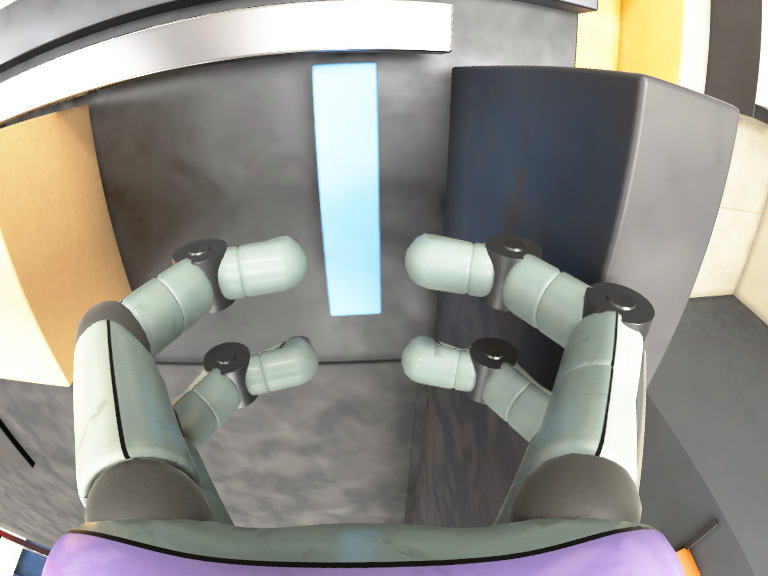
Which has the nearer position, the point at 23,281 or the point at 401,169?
the point at 23,281

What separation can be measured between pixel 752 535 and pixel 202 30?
4.202 feet

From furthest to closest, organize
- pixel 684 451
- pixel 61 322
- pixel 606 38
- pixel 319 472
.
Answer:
1. pixel 606 38
2. pixel 684 451
3. pixel 319 472
4. pixel 61 322

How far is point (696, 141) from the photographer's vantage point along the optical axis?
2.75 inches

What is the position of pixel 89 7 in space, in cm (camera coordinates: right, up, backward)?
(-18.1, 17.2, -14.7)

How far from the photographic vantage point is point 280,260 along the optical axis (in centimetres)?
10.2

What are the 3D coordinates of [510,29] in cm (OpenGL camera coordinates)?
(8.1, 16.5, -20.3)

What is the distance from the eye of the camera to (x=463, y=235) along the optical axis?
219mm

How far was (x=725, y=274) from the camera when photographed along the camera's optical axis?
1.394m

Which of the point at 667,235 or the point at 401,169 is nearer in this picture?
the point at 667,235

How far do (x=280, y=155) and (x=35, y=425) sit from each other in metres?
0.505

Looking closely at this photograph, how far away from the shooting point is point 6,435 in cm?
35.9

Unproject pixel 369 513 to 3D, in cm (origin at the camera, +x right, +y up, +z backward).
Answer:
(-2.0, -30.5, -47.0)

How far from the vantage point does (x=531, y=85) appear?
116 mm

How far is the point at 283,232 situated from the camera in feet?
0.872

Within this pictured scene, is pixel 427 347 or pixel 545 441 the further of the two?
pixel 427 347

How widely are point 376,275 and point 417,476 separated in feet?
0.981

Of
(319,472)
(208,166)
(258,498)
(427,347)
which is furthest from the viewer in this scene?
(258,498)

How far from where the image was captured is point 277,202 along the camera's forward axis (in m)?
0.254

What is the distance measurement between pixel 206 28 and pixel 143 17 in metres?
0.078

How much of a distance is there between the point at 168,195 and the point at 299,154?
100 millimetres

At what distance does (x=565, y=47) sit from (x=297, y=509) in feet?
1.868

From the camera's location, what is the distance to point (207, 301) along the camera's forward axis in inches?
3.70
